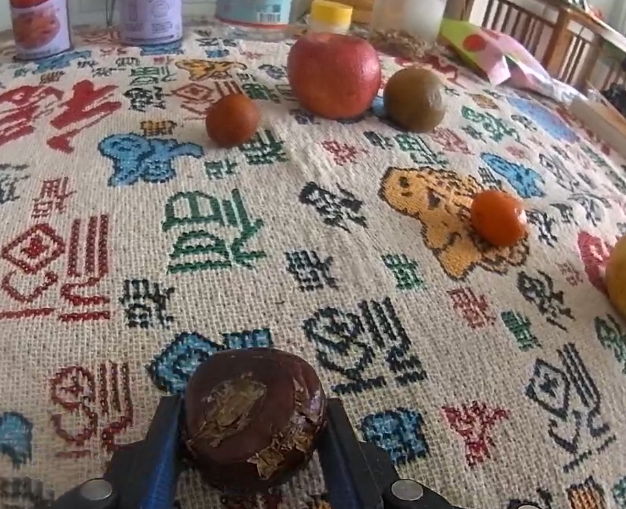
Looking at this photo, what's the depth of pixel (594,336)? (in inches) Tell me briefly.
It's 7.5 in away.
What's the additional depth of pixel (175,2) compared with the dark mangosteen at pixel (254,418)? (in inches) Tell me briefly.
9.6 in, approximately.
What's the camera's distance to pixel (164,39)? (in inches) Tell me briefly.
It's roughly 14.2 in from the lens.
Is the distance from the camera to pixel (185,195) smaller than the distance from the camera to pixel (320,499)? True or false?
false
